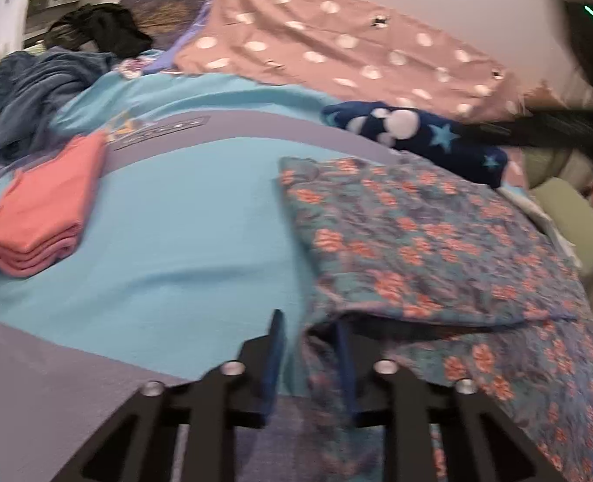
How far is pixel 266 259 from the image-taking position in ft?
0.532

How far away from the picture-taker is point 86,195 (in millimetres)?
240

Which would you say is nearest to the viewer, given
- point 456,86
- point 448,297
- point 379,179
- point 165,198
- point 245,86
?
point 448,297

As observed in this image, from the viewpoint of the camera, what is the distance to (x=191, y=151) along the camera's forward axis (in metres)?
0.274

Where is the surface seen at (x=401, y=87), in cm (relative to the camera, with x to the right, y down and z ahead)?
(35.9, -54.2, 77.4)

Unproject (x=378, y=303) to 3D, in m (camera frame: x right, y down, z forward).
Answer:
(0.039, 0.030, 0.122)

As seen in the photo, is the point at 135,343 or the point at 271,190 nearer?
the point at 135,343

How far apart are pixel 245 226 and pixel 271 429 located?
0.416 feet

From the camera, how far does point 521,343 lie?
14.8 centimetres

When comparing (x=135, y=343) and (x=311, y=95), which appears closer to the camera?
(x=135, y=343)

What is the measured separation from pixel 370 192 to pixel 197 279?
159 mm

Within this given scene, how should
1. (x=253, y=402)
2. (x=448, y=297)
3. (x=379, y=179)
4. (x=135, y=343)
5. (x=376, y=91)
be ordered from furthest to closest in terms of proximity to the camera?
(x=376, y=91) > (x=379, y=179) > (x=448, y=297) > (x=135, y=343) > (x=253, y=402)

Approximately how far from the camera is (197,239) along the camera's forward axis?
0.166 m

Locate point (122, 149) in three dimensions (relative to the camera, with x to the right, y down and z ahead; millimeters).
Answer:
(-272, -144, 336)

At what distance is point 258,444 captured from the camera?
87mm

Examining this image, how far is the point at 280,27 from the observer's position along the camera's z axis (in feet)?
2.426

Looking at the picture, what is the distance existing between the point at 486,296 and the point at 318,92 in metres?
0.564

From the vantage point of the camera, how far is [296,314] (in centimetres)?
13.7

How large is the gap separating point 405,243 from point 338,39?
0.947 m

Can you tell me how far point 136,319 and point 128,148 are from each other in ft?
1.076

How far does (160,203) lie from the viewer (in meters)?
0.201

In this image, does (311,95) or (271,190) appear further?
(311,95)

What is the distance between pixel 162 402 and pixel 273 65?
2.627 ft
